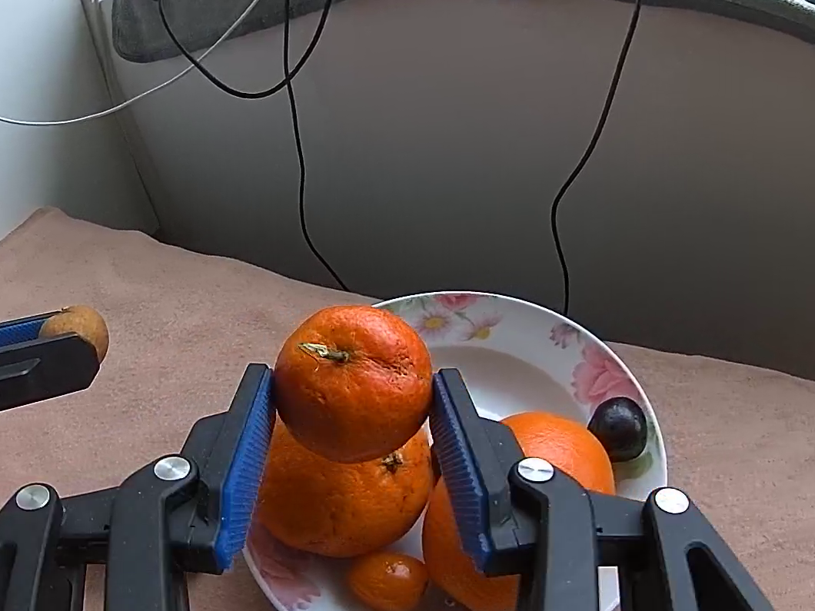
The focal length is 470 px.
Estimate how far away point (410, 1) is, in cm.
29.6
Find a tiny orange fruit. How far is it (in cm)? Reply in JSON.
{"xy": [389, 580], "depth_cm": 13.5}
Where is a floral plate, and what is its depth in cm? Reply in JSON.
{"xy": [517, 355], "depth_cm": 21.6}
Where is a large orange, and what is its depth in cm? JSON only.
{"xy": [350, 379], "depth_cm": 10.5}
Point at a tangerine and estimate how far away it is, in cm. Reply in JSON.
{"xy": [316, 504], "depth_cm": 13.5}
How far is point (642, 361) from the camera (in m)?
0.219
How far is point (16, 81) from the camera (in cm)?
37.6
